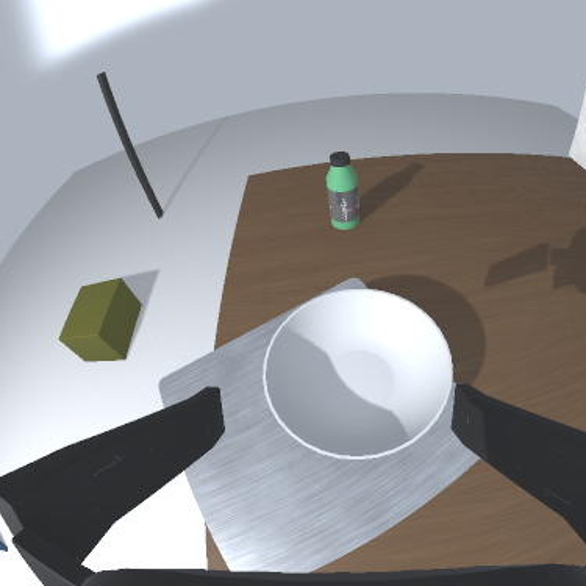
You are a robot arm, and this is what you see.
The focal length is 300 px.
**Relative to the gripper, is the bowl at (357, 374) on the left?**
Nope

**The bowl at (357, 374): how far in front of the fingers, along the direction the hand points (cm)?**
Estimated 20.6 cm.

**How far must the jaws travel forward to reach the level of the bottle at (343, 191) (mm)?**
329 mm ahead.

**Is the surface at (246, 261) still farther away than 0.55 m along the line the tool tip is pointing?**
Nope

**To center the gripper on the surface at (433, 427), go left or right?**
For the surface at (433, 427), it's right.

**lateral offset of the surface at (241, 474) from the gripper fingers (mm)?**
101 mm left, roughly.

